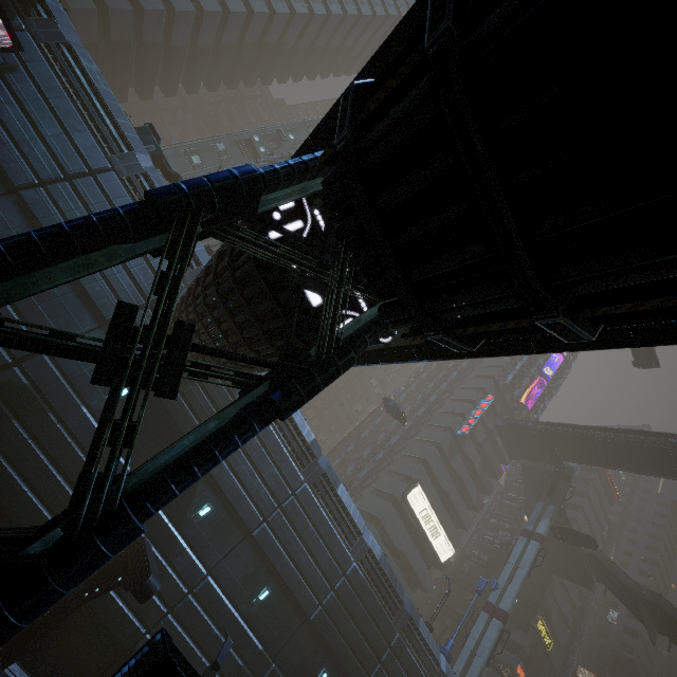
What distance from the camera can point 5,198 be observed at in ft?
43.4

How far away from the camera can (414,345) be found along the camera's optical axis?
729 cm

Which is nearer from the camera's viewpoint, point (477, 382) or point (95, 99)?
point (95, 99)

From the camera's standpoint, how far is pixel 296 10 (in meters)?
39.9

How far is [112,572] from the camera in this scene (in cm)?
1278

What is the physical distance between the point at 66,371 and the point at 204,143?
27194mm

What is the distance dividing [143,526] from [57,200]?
16266 millimetres

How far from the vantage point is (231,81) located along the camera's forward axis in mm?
45594

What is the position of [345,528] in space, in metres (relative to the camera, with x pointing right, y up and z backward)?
(0.41, -11.39, -20.30)

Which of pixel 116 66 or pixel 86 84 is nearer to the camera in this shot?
pixel 86 84

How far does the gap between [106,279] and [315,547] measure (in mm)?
17037

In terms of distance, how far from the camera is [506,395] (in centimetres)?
5075

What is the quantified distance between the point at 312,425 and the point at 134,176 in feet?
174

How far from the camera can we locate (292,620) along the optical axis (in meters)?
17.7

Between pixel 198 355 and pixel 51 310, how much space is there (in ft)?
19.6

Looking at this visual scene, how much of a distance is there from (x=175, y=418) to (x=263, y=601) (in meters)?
10.4

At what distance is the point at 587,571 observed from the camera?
4453 cm

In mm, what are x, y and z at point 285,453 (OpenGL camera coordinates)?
(-2878, -6183, -18234)

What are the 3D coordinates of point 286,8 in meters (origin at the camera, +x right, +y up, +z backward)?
(-6.05, 38.06, -39.09)

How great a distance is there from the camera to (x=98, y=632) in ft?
43.9

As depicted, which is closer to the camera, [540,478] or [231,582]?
[231,582]

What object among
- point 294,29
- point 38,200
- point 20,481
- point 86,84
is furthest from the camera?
point 294,29

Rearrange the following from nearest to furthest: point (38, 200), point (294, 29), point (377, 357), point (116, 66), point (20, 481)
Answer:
point (377, 357)
point (20, 481)
point (38, 200)
point (116, 66)
point (294, 29)
